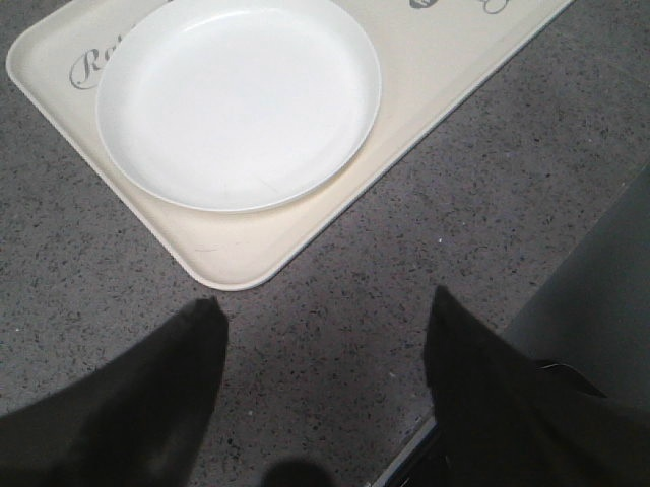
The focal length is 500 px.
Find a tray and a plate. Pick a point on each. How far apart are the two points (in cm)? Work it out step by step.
Tray: at (439, 48), depth ≈ 35.4 cm
Plate: at (236, 103), depth ≈ 33.9 cm
Gap across the image ≈ 14.7 cm
Depth gap = 35.4 - 33.9 = 1.5 cm
Distance = sqrt(gap across the image^2 + depth gap^2) = sqrt(14.7^2 + 1.5^2) = 14.8 cm
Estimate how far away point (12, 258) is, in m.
0.303
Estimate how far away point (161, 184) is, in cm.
31.0
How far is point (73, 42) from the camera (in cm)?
37.4
